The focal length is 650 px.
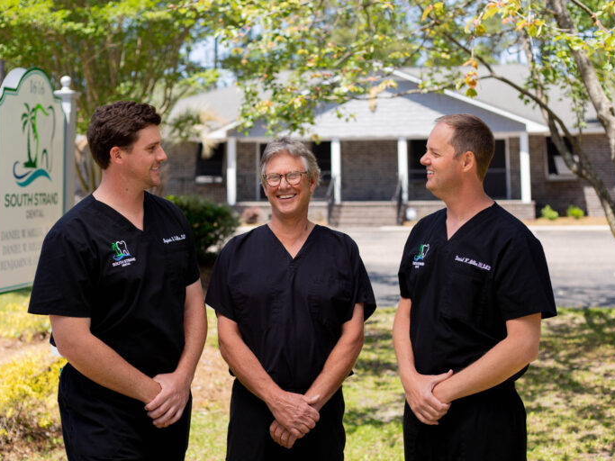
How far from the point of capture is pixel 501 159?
90.1 ft

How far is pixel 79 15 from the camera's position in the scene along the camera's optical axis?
11688 millimetres

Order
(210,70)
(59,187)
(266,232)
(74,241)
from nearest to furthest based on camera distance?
(74,241)
(266,232)
(59,187)
(210,70)

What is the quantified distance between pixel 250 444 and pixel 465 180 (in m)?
1.41

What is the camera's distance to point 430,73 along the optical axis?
325 inches

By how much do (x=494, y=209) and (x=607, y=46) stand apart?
7.78 ft

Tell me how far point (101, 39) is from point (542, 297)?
11.2 m

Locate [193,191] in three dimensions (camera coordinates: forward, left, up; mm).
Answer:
(27855, 4896, 1676)

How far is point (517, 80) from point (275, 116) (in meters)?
22.3

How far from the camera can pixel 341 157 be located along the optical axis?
2780cm

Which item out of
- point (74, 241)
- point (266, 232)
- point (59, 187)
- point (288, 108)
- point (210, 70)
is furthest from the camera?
point (210, 70)

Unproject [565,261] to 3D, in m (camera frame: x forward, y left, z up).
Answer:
(14.77, -5.79, -0.70)

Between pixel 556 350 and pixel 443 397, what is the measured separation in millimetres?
5604

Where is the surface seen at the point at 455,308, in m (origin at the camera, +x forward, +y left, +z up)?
(2.59, -0.58, -0.31)

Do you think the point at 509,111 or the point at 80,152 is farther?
the point at 509,111

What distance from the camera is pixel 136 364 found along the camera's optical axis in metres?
2.60

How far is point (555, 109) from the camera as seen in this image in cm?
2516

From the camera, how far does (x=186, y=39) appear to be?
13.2 metres

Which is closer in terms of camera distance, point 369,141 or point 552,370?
point 552,370

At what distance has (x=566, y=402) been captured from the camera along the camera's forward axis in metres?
5.78

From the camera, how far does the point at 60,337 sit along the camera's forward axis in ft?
7.95

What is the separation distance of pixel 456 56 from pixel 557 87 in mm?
18977

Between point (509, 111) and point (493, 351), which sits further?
point (509, 111)
